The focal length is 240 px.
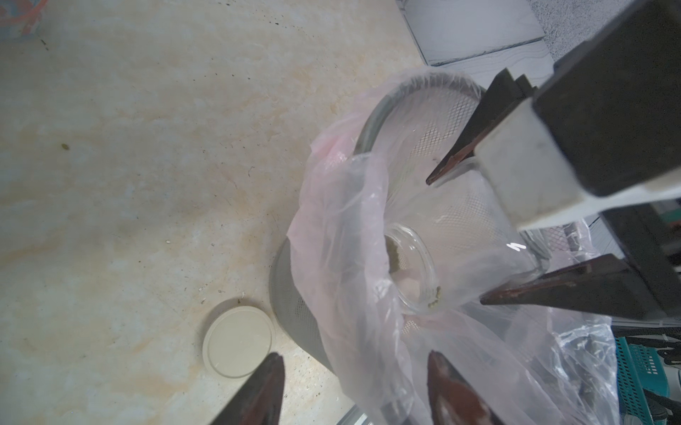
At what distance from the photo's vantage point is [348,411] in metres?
0.341

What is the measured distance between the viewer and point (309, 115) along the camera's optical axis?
423 mm

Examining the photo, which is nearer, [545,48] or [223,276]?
[223,276]

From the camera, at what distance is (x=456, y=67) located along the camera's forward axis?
668 mm

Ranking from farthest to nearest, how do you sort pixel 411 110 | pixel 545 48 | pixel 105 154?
pixel 545 48 → pixel 105 154 → pixel 411 110

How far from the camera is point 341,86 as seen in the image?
0.479 m

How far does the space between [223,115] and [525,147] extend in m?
0.386

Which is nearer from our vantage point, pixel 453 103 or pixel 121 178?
pixel 453 103

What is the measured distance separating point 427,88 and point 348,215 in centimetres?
10.5

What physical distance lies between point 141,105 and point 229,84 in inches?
4.61

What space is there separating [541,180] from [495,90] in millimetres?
86

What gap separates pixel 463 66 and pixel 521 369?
2.366 feet

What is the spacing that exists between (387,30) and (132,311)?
2.400 ft

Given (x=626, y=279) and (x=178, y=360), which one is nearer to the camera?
(x=626, y=279)

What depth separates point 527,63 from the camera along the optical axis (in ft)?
1.859

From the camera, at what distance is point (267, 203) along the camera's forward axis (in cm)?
35.1

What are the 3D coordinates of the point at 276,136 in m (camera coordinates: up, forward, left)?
(0.135, 0.383, 0.117)

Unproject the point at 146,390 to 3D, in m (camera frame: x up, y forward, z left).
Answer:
(-0.159, 0.245, 0.210)

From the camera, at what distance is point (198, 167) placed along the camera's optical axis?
1.036 feet

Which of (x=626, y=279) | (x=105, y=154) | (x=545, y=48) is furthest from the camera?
(x=545, y=48)

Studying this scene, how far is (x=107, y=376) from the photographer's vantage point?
0.234m

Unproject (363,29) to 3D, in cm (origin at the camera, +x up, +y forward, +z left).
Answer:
(43.2, 55.8, -3.5)

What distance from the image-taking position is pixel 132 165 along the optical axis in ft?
0.923
